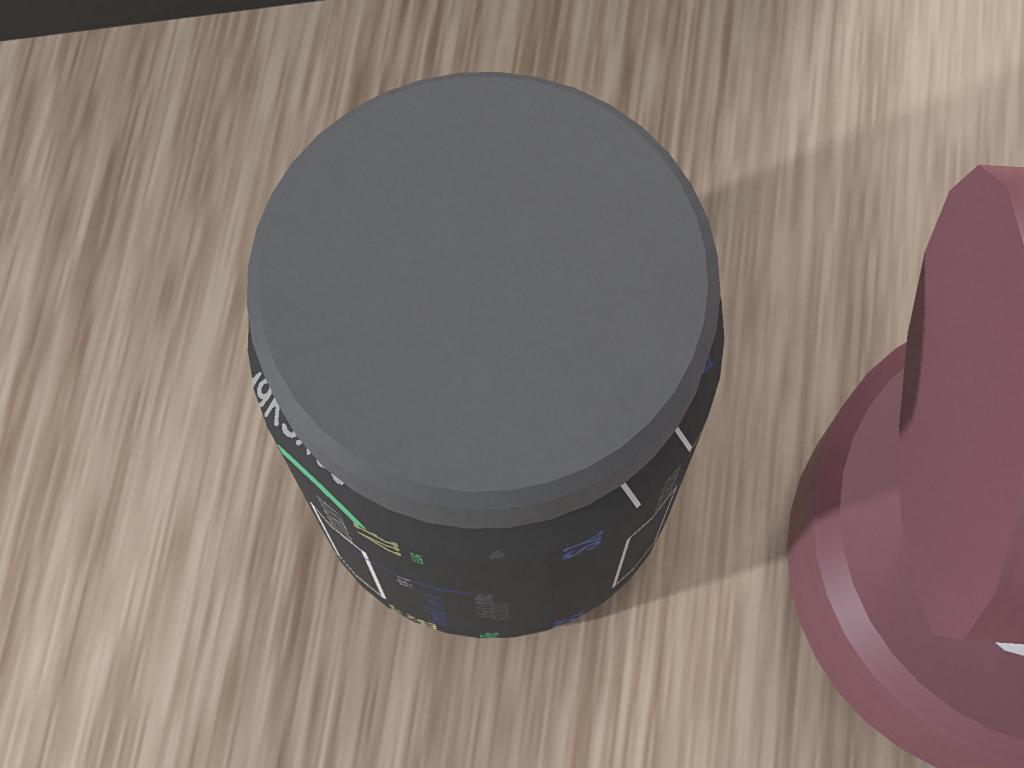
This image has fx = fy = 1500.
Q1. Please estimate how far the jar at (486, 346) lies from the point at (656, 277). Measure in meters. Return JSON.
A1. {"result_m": 0.026}

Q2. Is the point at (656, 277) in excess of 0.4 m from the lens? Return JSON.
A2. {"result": false}

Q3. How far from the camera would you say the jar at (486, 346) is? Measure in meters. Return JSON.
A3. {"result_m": 0.207}

